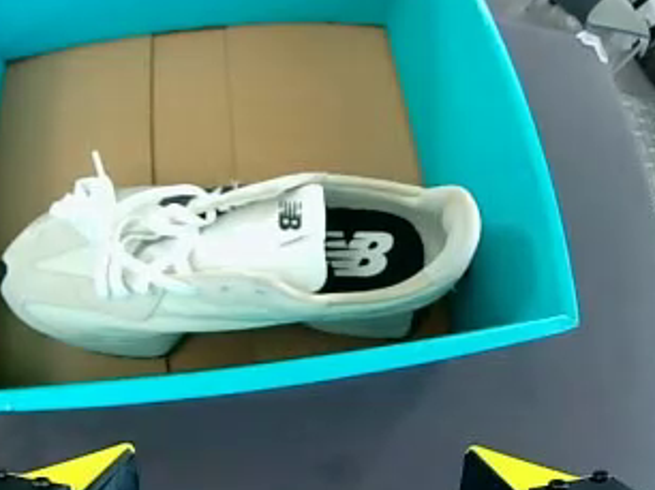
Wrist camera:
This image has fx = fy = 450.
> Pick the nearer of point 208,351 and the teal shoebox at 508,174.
teal shoebox at 508,174
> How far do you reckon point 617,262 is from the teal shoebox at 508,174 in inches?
9.7
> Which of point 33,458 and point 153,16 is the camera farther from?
point 153,16
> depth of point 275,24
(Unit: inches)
14.5
